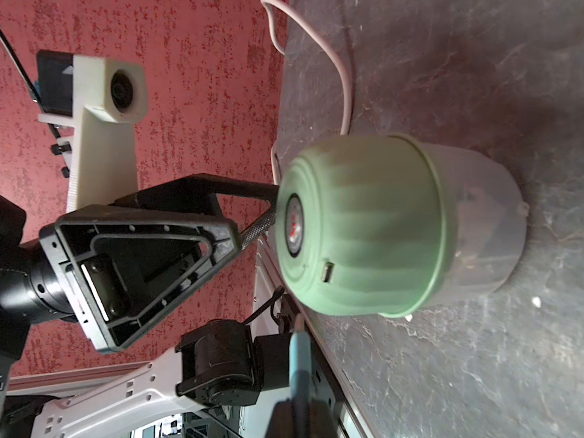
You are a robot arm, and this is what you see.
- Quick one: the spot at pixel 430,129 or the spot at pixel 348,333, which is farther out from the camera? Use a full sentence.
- Looking at the spot at pixel 348,333 and the spot at pixel 430,129, the one further back is the spot at pixel 348,333.
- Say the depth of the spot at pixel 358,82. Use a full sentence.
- In this image, the depth of the spot at pixel 358,82 is roughly 329 millimetres.
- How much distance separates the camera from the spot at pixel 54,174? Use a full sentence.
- The spot at pixel 54,174 is at a depth of 563 millimetres.
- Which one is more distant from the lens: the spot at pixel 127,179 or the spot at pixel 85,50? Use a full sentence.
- Of the spot at pixel 127,179 and the spot at pixel 85,50, the more remote from the camera is the spot at pixel 85,50.
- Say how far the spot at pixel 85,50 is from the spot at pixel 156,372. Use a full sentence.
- The spot at pixel 85,50 and the spot at pixel 156,372 are 452 millimetres apart.
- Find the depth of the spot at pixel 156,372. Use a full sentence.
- From the lens, the spot at pixel 156,372 is about 381 millimetres away.
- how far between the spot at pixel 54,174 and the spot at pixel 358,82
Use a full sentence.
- distance from the spot at pixel 54,174 to the spot at pixel 358,82 is roughly 510 millimetres
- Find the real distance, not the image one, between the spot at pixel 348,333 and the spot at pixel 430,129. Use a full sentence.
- The direct distance between the spot at pixel 348,333 and the spot at pixel 430,129 works out to 202 millimetres.
